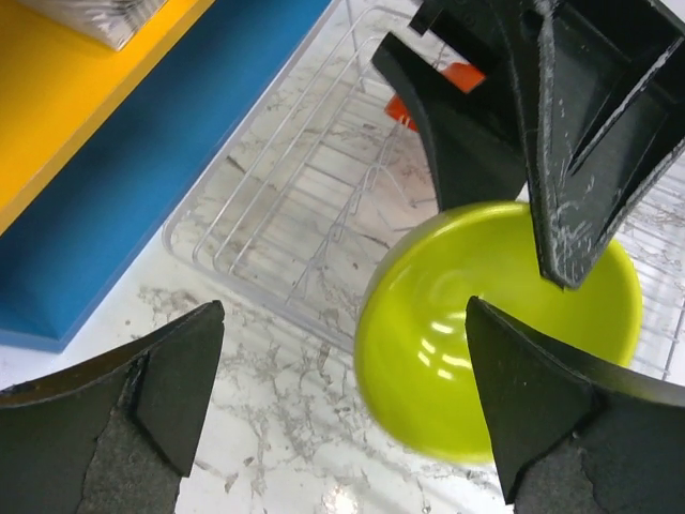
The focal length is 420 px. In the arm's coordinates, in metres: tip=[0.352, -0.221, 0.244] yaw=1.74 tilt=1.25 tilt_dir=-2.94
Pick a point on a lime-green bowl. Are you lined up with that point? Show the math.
Lime-green bowl: pixel (474, 251)
Going straight down, the gripper lands at: (369, 376)
Gap right in the image: about 0.051 m
Gap up in the image: about 0.028 m
Image right, in the arm's axes = (cos(yaw), sin(yaw)) = (cos(1.74), sin(1.74)) = (-0.168, 0.986)
Image up, in the arm's axes = (-sin(yaw), cos(yaw)) = (-0.986, -0.168)
Move = gap right * image right + gap up * image up = 0.051 * (-0.168, 0.986) + 0.028 * (-0.986, -0.168) = (-0.036, 0.046) m
Goal = tip + move = (0.352, -0.221) + (-0.036, 0.046) = (0.316, -0.175) m
Length of the move = sqrt((-0.036)^2 + 0.046^2) = 0.058 m
Lined up (within 0.02 m)? 0.058 >= 0.02, so no
